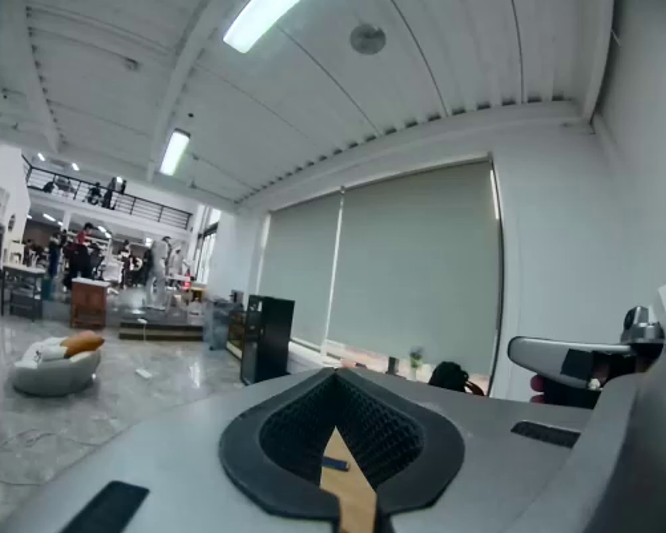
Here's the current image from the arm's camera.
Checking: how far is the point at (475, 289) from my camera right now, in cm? 144.6 cm
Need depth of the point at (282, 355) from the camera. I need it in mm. 2078 mm
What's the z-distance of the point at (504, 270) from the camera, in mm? 1327 mm
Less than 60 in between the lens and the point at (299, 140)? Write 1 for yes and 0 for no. 0
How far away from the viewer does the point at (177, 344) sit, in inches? 102.9 in
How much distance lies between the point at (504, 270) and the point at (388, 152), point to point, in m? 1.581 m
